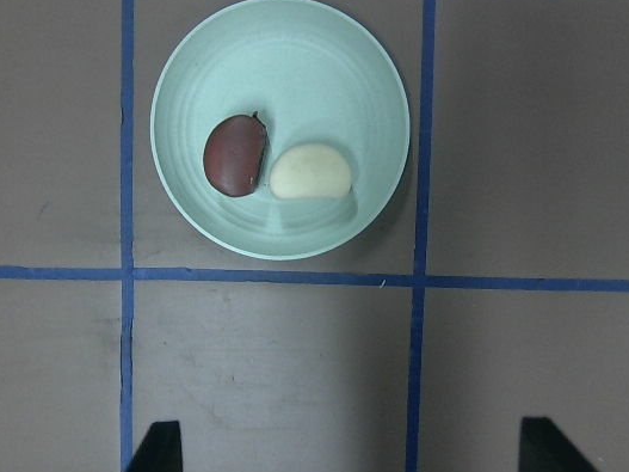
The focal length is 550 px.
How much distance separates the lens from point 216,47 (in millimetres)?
435

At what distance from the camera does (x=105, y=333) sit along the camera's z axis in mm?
464

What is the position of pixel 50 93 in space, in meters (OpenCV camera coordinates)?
(-0.216, -0.116, 0.447)

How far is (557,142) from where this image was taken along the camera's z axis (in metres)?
0.452

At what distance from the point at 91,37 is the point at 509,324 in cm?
41.7

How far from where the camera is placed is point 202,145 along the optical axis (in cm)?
44.6

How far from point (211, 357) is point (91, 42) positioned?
277 mm

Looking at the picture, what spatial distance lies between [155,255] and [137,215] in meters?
0.036

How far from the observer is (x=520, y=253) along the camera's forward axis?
46.0 cm

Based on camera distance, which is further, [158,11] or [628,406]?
[628,406]

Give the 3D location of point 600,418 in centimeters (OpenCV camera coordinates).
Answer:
(24.2, 15.5, 47.1)

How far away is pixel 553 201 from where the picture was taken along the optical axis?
0.456 metres

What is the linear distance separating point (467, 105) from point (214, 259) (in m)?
0.243

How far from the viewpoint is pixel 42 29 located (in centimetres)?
44.2

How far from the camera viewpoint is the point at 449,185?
17.91 inches

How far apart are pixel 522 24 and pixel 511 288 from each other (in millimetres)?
214

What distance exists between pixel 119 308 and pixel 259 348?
12.2cm

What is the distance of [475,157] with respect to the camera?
1.486ft

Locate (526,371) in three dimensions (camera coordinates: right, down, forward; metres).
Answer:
(0.179, 0.114, 0.468)
